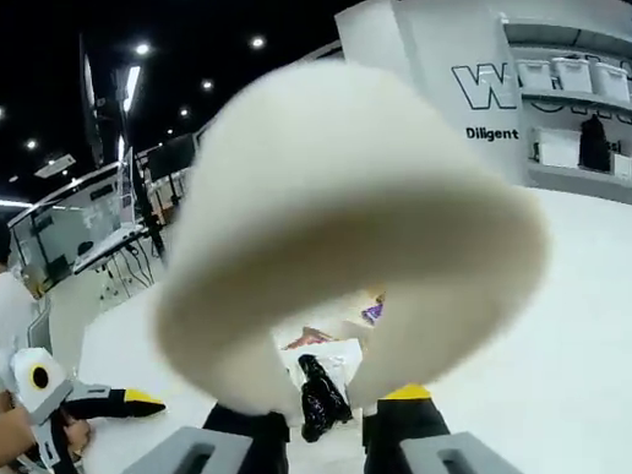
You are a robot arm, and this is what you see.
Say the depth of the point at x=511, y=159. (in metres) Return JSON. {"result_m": 1.81}
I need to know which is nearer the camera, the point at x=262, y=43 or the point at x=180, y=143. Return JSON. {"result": "point at x=180, y=143"}
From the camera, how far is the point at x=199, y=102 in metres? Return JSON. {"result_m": 4.08}
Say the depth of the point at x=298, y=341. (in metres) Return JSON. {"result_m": 0.28}
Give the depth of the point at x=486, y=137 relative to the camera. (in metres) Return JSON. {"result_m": 1.91}
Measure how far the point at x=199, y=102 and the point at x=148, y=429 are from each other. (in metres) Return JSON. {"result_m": 5.23}
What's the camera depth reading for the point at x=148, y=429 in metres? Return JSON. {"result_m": 0.17}
